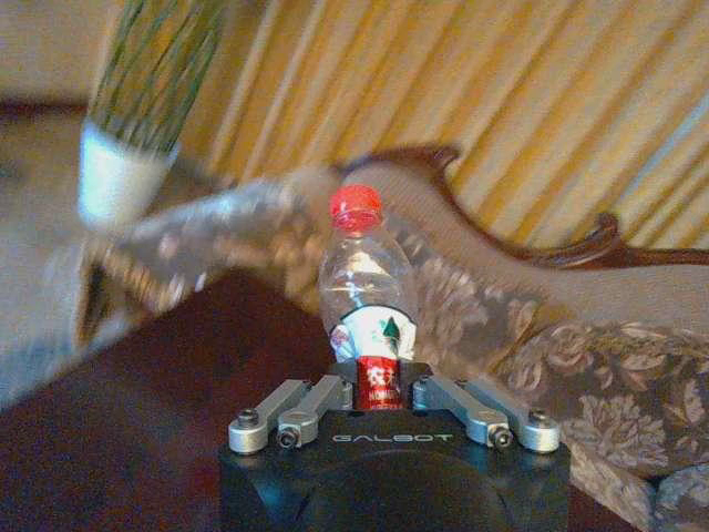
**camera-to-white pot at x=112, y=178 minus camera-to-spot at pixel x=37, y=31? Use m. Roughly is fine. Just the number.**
-0.3

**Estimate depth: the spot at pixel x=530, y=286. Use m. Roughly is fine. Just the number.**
1.4

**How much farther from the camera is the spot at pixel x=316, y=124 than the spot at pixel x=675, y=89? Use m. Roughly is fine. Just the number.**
0.5

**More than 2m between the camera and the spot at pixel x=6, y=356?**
Nope

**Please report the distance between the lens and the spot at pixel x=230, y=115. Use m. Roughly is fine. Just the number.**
2.1

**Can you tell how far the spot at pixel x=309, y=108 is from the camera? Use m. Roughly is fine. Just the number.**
2.1

